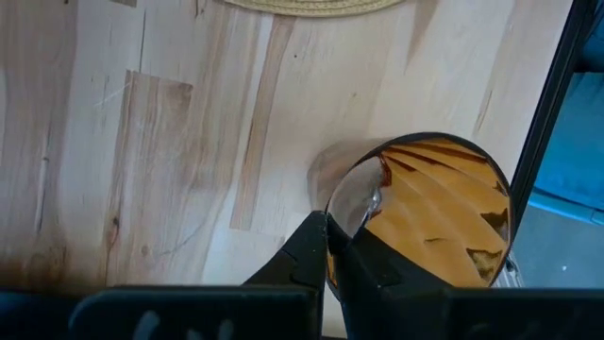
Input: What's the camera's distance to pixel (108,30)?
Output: 0.205 metres
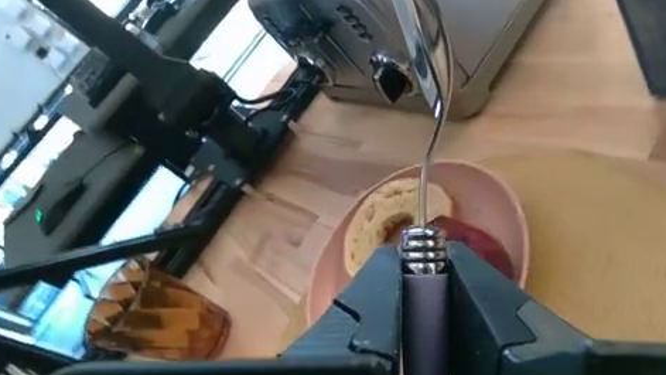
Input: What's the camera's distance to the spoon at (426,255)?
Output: 0.093 metres
